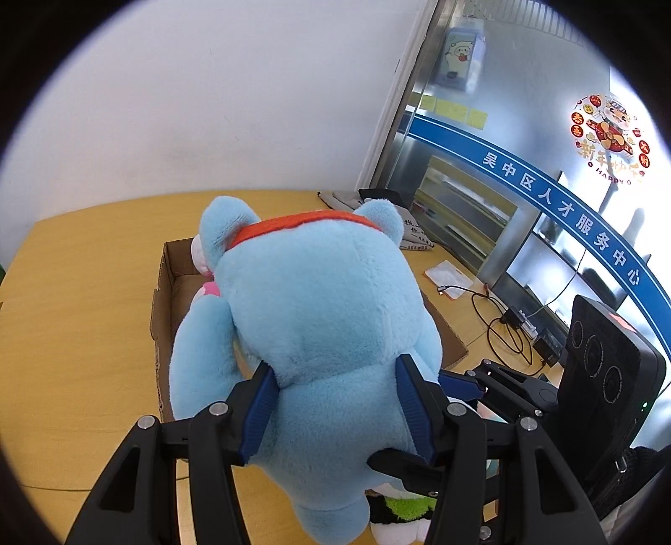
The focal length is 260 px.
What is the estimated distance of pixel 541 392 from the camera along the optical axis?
136 millimetres

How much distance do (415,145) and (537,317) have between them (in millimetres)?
804

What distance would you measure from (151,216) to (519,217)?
108.3 cm

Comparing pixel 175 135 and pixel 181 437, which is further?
pixel 175 135

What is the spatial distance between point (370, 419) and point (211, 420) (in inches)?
2.54

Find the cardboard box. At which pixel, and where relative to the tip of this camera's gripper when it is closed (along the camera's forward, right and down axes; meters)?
[166, 294], offset (0.199, -0.262, -0.027)

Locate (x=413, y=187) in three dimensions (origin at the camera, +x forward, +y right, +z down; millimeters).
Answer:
(976, 314, -424)

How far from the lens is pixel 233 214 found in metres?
0.115

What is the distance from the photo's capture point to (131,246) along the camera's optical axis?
41.7 centimetres

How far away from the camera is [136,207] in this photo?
532 millimetres

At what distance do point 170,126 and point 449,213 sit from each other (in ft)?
3.247

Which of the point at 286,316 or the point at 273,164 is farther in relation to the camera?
the point at 273,164

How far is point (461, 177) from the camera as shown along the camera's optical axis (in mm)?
789

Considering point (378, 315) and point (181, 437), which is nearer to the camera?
point (181, 437)

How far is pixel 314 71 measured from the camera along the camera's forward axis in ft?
1.981

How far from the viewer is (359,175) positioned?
1.008 metres

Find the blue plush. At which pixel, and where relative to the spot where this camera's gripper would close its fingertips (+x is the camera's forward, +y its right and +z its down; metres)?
(319, 319), offset (-0.031, -0.007, -0.023)

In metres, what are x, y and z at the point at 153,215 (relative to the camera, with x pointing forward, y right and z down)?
(0.527, -0.485, -0.194)

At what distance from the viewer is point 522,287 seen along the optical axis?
2.257 feet

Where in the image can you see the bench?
[76,294]
